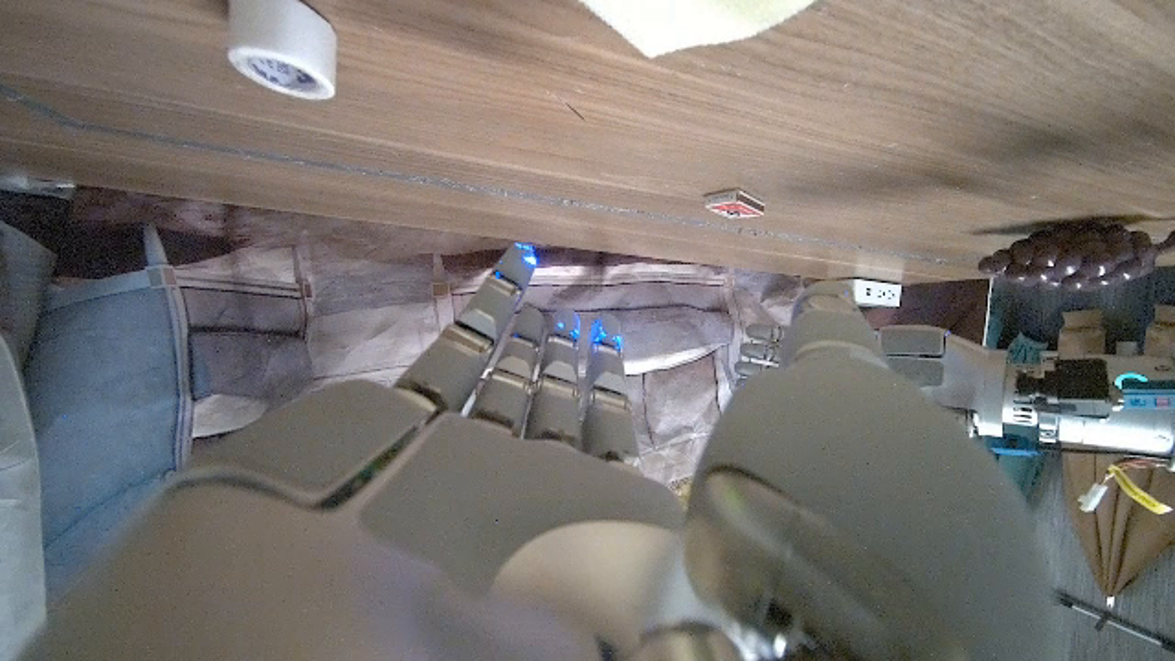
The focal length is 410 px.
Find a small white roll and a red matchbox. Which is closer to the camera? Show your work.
Small white roll: pixel (285, 37), depth: about 18.1 cm
Red matchbox: pixel (737, 202), depth: about 38.5 cm
Comparison: 18.1 < 38.5
Answer: small white roll
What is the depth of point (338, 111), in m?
0.281
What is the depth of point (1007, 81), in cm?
20.7
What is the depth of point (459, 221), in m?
0.578
